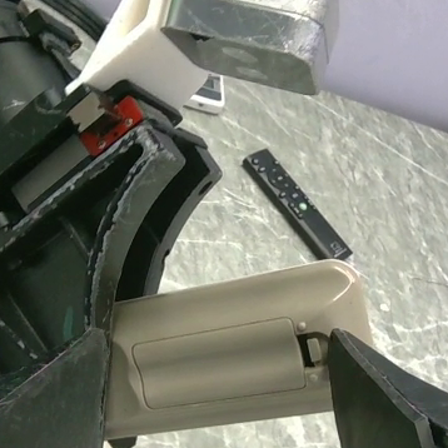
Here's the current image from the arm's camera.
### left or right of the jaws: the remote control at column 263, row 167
right

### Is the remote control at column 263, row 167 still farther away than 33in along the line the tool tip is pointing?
no

